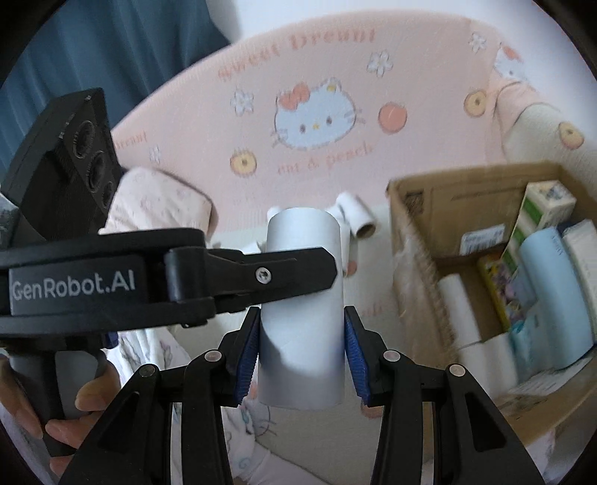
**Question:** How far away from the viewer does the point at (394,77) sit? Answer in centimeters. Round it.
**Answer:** around 34 centimeters

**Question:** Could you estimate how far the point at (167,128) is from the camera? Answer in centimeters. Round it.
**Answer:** around 46 centimeters

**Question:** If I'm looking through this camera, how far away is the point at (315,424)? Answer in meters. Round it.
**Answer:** around 0.24 meters

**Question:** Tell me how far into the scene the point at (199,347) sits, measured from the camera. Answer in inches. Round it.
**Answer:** around 15 inches

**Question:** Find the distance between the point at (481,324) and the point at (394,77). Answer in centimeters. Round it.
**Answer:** around 48 centimeters

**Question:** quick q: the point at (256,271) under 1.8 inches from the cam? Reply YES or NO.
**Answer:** NO

